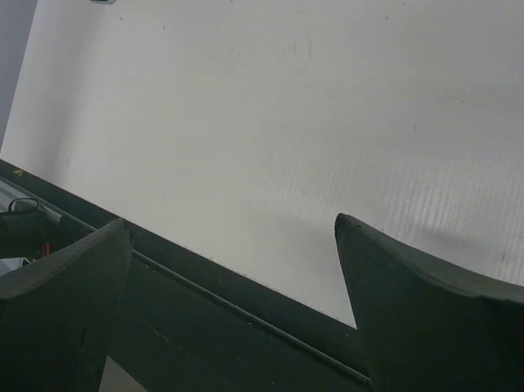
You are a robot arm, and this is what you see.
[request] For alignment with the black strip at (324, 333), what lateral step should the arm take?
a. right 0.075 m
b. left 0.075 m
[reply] a
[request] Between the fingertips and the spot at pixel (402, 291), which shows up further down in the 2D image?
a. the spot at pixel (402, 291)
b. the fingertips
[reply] a
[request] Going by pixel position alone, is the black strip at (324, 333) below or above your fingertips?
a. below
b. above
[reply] a
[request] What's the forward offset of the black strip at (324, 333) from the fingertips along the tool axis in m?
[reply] 0.006 m
